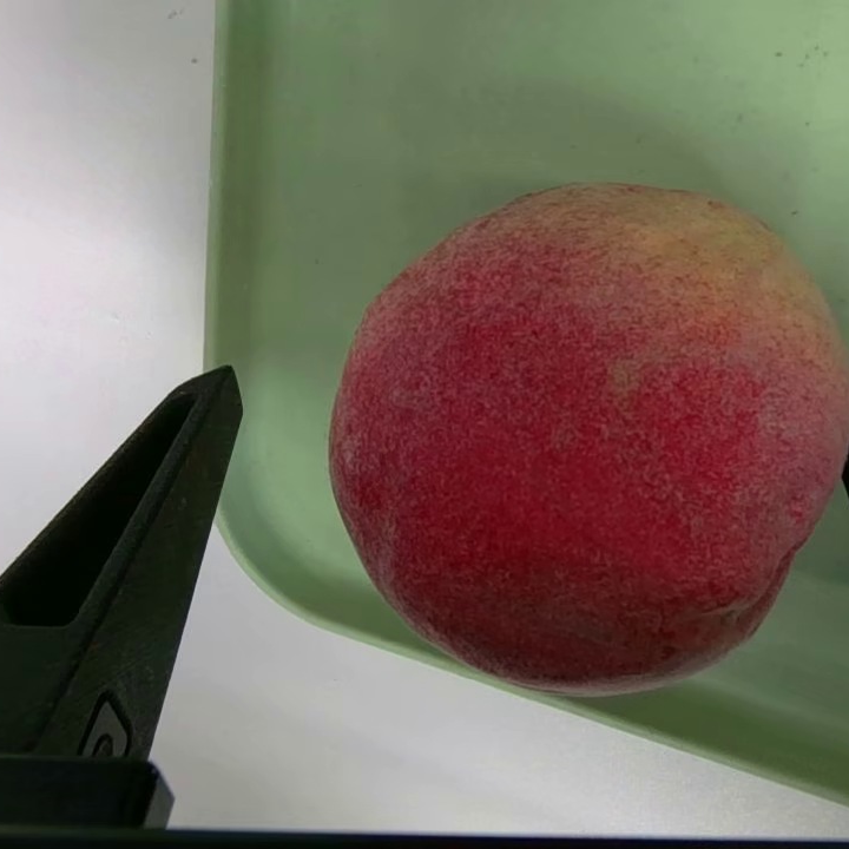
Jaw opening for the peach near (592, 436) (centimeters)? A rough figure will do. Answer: I'd put it at 6cm.
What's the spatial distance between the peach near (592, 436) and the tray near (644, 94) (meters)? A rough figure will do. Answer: That's roughly 0.08m.
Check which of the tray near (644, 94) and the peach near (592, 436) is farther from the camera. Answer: I'd go with the tray.
